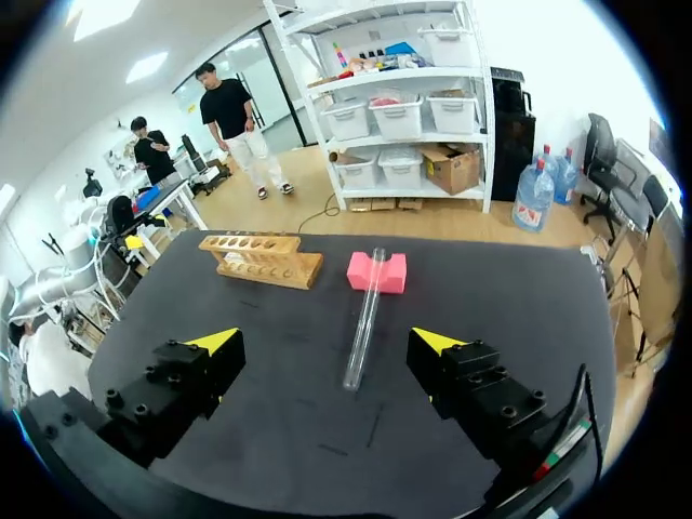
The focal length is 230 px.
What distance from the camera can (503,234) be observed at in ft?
3.921

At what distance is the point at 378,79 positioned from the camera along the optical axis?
3.342 feet

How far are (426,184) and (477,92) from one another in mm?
873

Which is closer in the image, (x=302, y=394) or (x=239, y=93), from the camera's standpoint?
(x=302, y=394)

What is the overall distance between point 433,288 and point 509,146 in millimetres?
1497

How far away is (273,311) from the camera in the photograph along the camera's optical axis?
0.357 m

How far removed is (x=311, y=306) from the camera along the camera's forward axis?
34.5 cm

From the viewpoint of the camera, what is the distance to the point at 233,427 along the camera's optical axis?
22.3 cm

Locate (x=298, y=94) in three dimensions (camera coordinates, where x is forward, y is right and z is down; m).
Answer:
(2.849, -0.503, -2.392)

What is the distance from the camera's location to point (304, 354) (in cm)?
29.0

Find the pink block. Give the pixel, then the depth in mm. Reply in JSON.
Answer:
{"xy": [394, 276], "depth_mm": 295}

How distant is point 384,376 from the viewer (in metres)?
0.240

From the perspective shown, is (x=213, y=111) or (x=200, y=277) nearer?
(x=200, y=277)

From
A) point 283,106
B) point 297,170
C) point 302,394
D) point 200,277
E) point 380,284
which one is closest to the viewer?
point 302,394

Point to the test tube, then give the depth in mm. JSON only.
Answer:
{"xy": [364, 317], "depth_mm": 297}

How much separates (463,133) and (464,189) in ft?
1.388

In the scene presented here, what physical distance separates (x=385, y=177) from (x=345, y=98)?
752 millimetres

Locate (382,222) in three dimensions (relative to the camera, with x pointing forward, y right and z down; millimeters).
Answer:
(1622, 362, -216)

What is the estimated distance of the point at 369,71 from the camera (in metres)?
1.024
